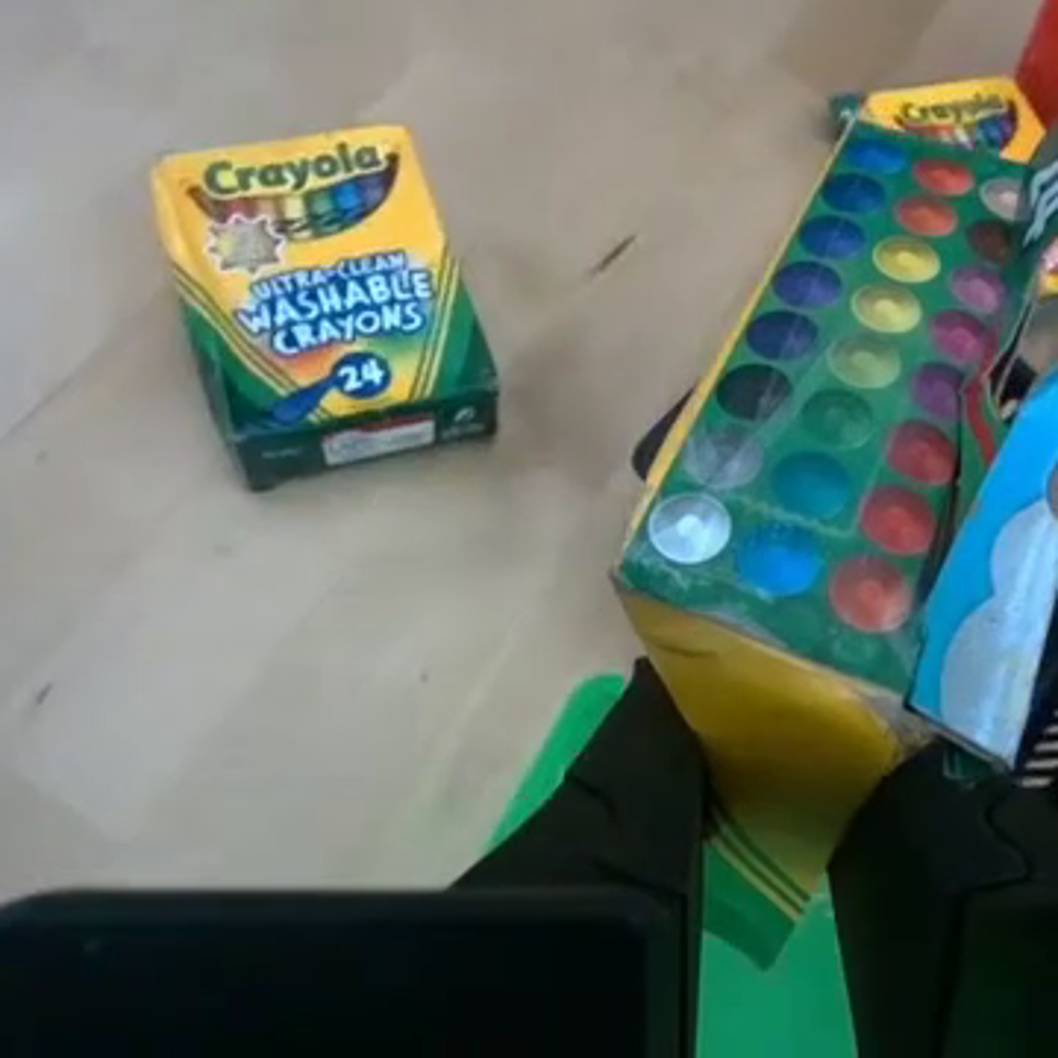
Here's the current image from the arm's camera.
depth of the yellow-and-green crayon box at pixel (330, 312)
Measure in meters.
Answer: 0.269 meters.
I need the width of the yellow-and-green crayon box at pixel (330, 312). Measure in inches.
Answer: 3.1 inches.
